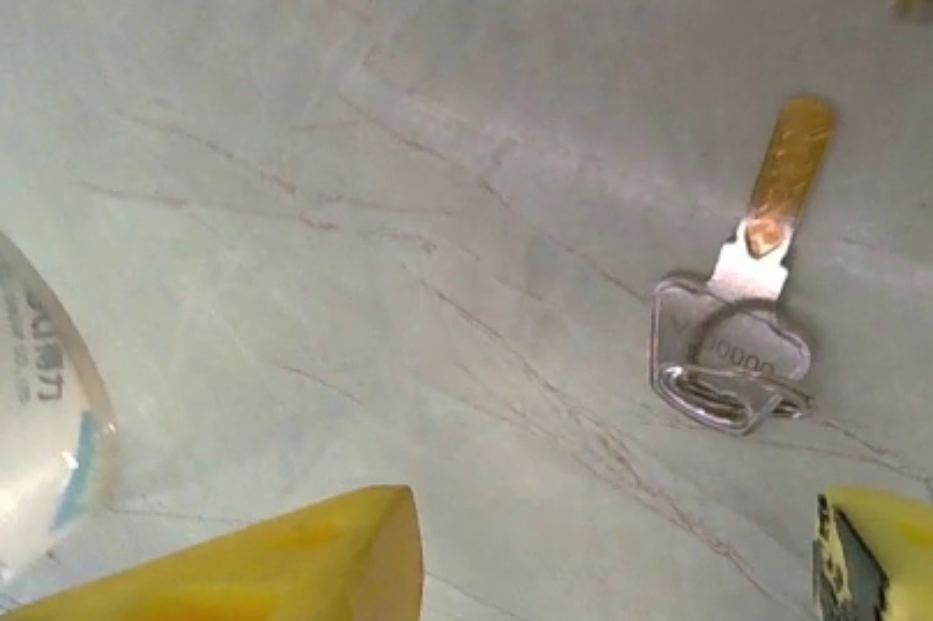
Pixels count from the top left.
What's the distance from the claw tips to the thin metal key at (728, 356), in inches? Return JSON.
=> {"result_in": 1.8}
